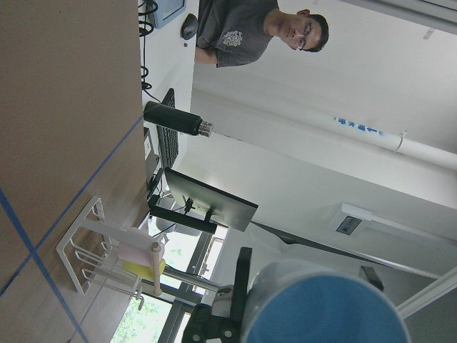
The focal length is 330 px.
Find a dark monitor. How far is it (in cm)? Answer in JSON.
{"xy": [229, 210], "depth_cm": 115.4}
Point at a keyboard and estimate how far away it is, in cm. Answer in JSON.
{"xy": [168, 146], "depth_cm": 141.8}
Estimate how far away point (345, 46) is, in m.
2.443
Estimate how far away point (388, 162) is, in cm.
251.8
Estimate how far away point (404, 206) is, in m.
2.449
